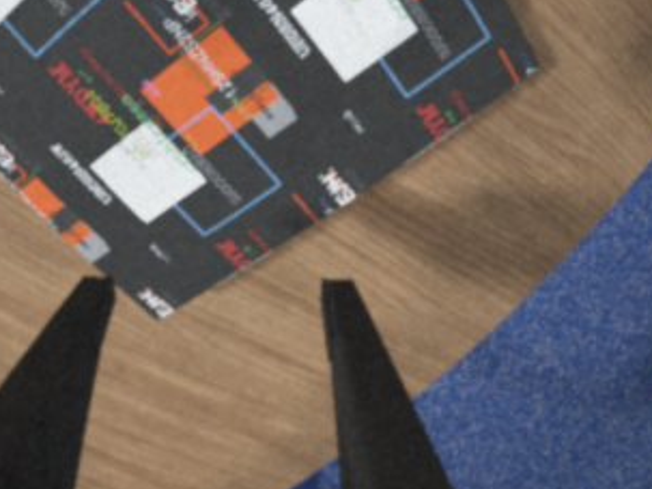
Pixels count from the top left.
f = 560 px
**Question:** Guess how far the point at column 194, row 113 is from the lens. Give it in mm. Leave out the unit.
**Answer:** 168

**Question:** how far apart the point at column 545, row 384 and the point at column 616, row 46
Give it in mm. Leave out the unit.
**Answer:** 1602

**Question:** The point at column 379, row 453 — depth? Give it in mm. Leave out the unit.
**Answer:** 80

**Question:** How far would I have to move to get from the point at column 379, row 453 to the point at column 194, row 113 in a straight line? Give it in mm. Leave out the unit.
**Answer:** 124

